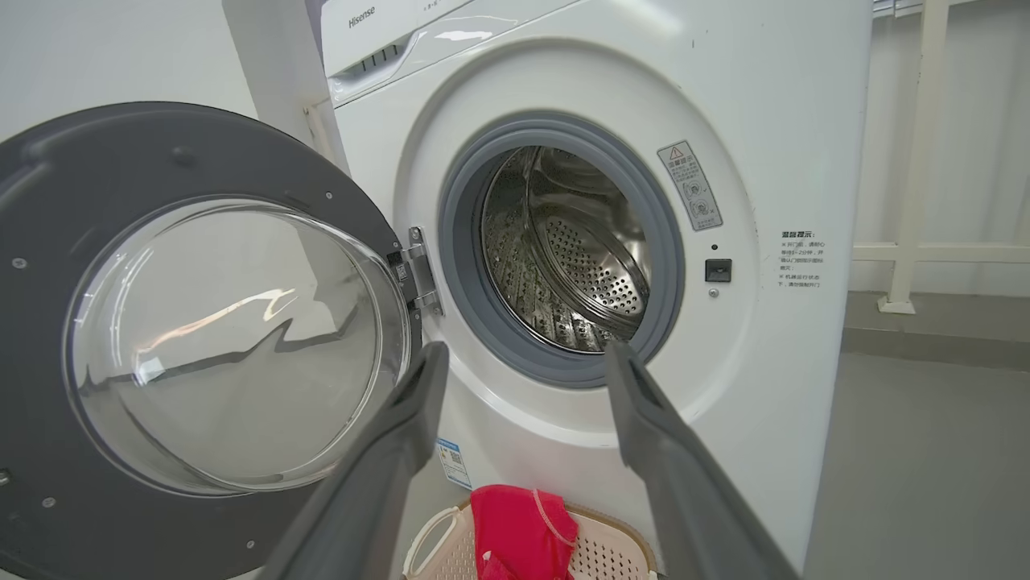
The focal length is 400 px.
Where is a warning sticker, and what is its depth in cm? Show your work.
Pixel: (677, 158)
Endpoints: (671, 145), (711, 227)
Apparent span = √((711 - 671)² + (227 - 145)²) = 91 px
Actual span ≈ 7.9 cm
Distance = focal length × actual span / apparent span = 400 × 7.9 / 91 = 34.7 cm
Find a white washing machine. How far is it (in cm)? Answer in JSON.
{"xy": [606, 142], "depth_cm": 37.0}
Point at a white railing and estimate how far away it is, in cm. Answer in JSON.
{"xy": [906, 250], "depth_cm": 93.1}
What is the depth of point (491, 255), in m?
0.607
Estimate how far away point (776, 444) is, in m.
0.370
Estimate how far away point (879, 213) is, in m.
1.026
